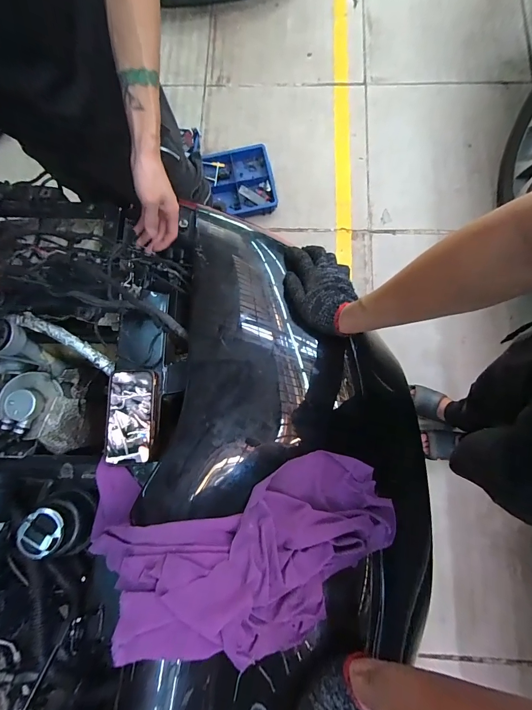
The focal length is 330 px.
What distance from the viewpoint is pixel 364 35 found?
1.696 meters

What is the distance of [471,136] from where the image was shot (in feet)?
5.263

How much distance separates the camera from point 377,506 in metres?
0.468

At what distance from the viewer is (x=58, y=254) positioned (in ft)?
1.538

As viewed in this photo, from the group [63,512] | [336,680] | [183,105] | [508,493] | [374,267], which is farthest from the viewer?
[183,105]

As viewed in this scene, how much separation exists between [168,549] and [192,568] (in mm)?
35

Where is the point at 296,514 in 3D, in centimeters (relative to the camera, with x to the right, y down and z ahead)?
(4.1, 21.4, 44.2)

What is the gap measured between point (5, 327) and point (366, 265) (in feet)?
4.337

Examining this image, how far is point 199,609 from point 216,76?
7.152ft

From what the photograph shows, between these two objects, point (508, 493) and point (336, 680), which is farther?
point (508, 493)

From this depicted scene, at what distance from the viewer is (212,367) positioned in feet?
1.817

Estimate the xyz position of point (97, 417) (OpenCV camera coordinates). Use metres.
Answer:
(-0.431, 0.160, 0.841)

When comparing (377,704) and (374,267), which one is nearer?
(377,704)

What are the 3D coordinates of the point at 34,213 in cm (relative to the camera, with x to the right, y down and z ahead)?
(-45.5, -27.7, 64.7)

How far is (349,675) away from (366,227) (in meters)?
1.500

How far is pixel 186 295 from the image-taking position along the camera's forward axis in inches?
23.57

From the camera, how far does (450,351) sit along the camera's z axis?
3.879 ft

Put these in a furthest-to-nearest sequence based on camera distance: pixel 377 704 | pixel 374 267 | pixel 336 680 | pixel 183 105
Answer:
1. pixel 183 105
2. pixel 374 267
3. pixel 336 680
4. pixel 377 704

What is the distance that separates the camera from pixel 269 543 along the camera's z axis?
0.419m

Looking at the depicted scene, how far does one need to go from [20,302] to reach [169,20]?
204.2 cm

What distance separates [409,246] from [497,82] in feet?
3.255

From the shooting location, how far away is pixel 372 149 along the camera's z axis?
1586mm

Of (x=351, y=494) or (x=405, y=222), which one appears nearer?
(x=351, y=494)
